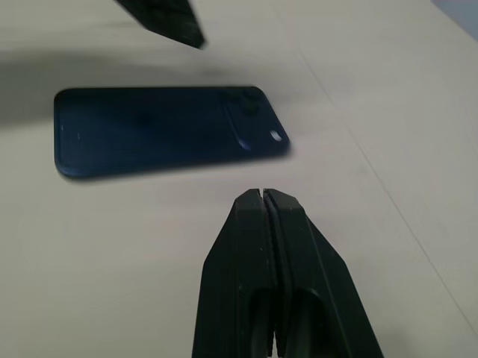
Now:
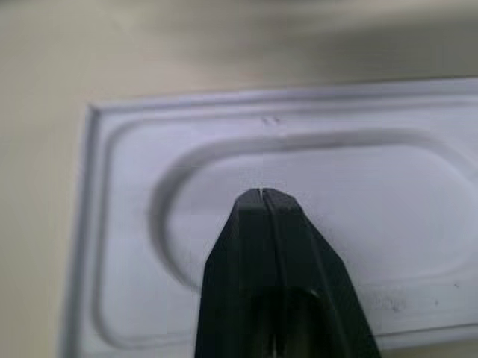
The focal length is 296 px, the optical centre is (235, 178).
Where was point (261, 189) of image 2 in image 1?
moved
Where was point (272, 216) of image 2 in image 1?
on the gripper
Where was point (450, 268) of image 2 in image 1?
out of view
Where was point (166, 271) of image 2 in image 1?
out of view
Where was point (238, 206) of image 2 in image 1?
on the gripper
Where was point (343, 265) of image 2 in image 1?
on the gripper
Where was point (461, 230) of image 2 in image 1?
out of view
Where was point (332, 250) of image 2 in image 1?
on the gripper
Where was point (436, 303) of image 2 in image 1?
out of view
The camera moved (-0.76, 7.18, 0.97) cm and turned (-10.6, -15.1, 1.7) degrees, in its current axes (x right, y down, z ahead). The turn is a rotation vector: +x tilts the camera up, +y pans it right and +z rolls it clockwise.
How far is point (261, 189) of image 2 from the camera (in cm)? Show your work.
Same point in image 1: it moved, so can't triangulate
Estimated depth ≈ 8.7 cm
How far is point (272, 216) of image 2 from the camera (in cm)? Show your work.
Same point in image 1: it moves with the camera, so can't triangulate
Estimated depth ≈ 7.2 cm
